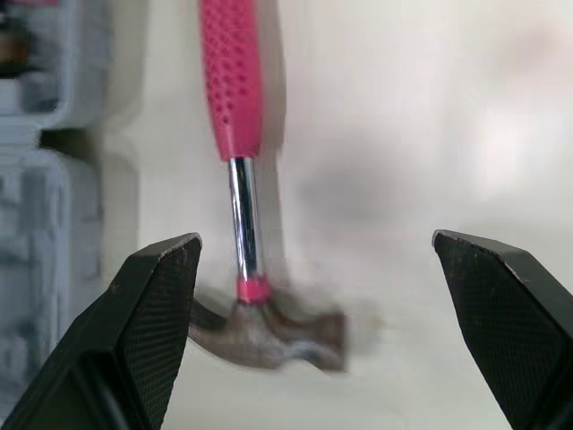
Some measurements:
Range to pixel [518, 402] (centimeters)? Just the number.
6.7
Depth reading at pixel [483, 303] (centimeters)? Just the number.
7.8
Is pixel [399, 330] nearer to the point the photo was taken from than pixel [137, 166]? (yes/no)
yes
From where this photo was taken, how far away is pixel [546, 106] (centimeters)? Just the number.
10.2
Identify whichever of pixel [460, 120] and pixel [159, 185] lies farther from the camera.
pixel [159, 185]
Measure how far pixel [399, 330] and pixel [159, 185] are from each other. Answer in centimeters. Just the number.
10.3
